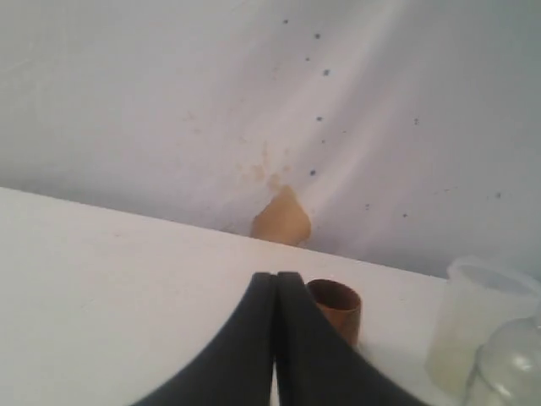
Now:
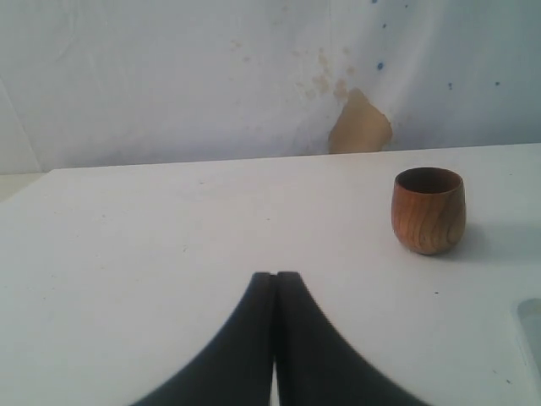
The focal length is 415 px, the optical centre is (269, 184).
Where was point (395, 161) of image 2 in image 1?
[308, 260]
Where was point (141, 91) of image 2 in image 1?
[81, 130]
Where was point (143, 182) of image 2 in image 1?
[54, 221]
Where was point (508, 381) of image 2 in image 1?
out of view
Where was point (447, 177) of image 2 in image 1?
[349, 295]
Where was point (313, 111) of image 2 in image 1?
[245, 194]
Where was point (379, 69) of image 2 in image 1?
[311, 175]
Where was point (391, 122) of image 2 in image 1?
[312, 223]
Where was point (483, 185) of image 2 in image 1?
[376, 304]
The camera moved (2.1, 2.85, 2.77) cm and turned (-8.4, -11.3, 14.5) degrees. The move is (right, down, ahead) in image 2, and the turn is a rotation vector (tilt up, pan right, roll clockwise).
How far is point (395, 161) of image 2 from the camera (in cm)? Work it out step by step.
Same point in image 1: (308, 260)
Lens distortion: small
Without the rotation = (308, 260) rotated by (8.4, 11.3, -14.5) degrees = (402, 178)
Disparity in y = 178 - 161 = 17 px
Pixels from centre = 178 - 184 = -6 px
Depth = (focal length × move down - pixels from centre × move ahead) / disparity = (415 × 2.85 - (-6) × 2.77) / 17 = (1182.75 - (-16.62)) / 17 = 1199.37 / 17 = 70.6 cm
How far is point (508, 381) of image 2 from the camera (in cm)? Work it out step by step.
Same point in image 1: out of view, so can't triangulate
Estimated depth ≈ 30.5 cm
